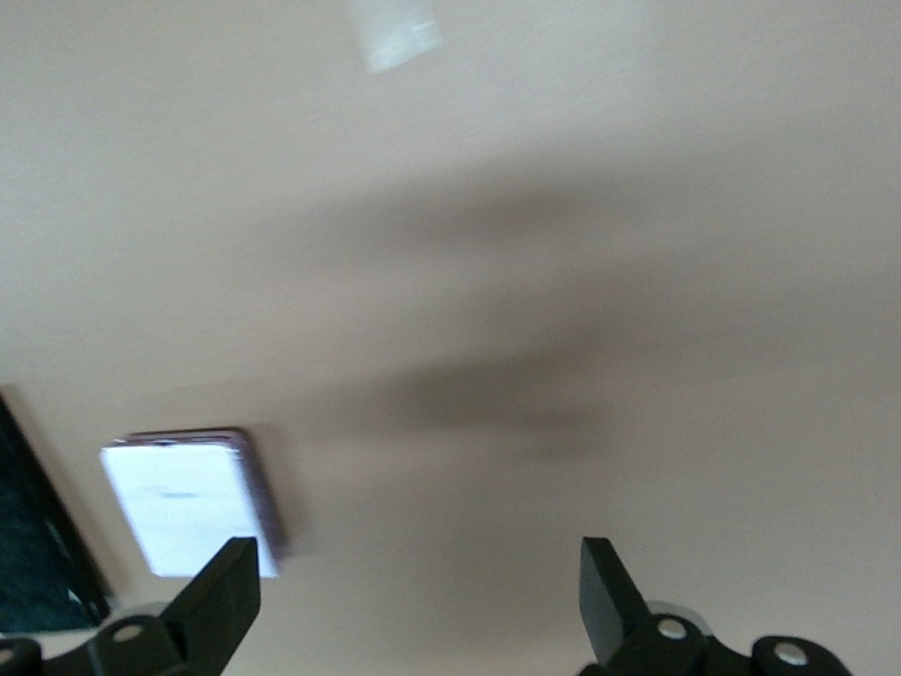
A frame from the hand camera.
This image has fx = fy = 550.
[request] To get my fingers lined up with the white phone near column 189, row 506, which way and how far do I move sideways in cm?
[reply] left 12.8cm
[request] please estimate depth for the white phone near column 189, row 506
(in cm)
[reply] 28.2cm
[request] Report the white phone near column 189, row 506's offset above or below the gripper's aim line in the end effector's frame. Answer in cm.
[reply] down 3.2cm
